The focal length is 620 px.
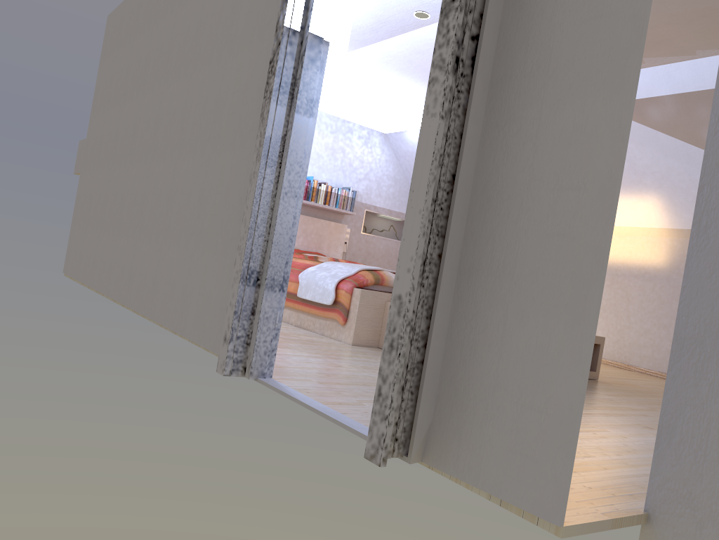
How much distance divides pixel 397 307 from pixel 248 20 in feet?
6.82

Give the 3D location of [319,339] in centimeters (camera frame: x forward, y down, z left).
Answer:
(391, 44, 25)

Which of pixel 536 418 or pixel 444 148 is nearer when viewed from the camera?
pixel 536 418

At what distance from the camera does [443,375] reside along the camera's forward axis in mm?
1636

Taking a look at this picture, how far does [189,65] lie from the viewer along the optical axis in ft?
12.0

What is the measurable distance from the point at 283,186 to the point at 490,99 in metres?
0.94

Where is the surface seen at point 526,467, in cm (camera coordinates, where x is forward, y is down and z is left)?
(139, 44, -37)

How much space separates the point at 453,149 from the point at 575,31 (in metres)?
0.40

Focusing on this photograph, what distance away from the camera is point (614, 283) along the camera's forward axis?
5.92 meters

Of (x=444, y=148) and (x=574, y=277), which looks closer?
(x=574, y=277)

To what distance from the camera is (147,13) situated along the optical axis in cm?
460

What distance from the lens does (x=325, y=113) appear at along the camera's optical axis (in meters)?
7.14

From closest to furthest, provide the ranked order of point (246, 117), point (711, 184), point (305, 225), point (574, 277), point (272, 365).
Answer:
point (574, 277) → point (711, 184) → point (272, 365) → point (246, 117) → point (305, 225)

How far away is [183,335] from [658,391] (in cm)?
325

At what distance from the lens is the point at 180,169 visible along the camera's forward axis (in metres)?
3.53

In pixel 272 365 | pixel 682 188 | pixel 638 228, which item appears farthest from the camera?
pixel 638 228

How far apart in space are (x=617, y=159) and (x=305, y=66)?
1.37m

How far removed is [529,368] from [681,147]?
433 centimetres

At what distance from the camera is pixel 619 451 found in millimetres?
2155

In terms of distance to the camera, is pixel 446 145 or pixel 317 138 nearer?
pixel 446 145

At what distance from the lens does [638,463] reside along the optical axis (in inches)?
80.0

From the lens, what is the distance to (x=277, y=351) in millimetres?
3097

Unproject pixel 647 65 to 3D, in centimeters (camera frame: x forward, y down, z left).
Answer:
(473, -155, -219)
